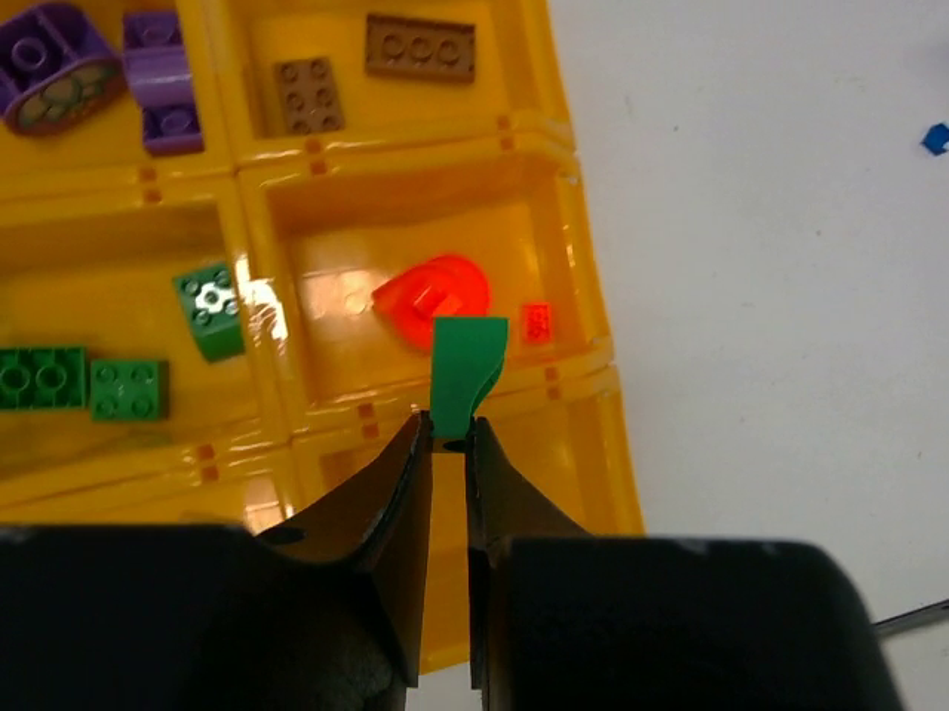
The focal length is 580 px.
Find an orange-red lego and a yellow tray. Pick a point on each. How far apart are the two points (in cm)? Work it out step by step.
Orange-red lego: pixel (430, 296), depth: about 31.1 cm
Yellow tray: pixel (579, 267), depth: about 31.6 cm
Gap in the image plane: about 8.2 cm
Depth gap = 31.6 - 31.1 = 0.5 cm
Distance = sqrt(gap in the image plane^2 + depth gap^2) = sqrt(8.2^2 + 0.5^2) = 8.2 cm
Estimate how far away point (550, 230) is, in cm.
33.1
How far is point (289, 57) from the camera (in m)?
0.324
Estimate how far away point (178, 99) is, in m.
0.279
